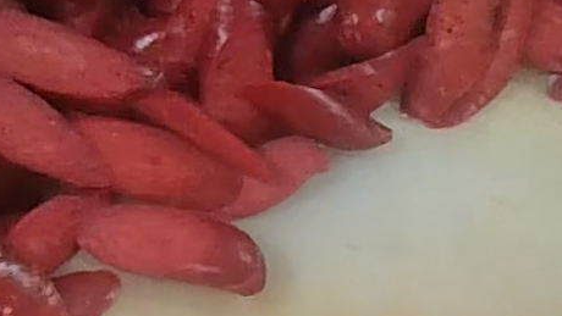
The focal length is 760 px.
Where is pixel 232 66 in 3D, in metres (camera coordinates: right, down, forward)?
(-0.024, -0.045, 0.385)

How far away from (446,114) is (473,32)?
4.4 centimetres

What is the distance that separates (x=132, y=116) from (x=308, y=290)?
0.120 meters

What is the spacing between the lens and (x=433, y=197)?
0.384 m

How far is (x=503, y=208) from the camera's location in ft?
1.253

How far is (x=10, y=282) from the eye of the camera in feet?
1.156

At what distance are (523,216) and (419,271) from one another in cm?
6.3

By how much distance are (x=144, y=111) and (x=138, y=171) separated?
3.1 cm

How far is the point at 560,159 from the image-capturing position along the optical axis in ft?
1.291

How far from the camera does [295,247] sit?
0.377 metres

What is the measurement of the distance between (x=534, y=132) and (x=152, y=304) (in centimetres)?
21.8

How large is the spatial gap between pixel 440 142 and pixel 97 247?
0.183m

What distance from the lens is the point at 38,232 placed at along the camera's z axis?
36.9cm

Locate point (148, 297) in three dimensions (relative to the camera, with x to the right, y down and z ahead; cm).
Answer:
(-6.5, 6.9, 37.2)

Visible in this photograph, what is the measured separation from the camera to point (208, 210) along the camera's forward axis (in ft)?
1.277

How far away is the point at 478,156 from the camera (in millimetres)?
392

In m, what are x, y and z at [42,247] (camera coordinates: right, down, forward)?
(-0.115, 0.043, 0.367)

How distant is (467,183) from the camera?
385 mm
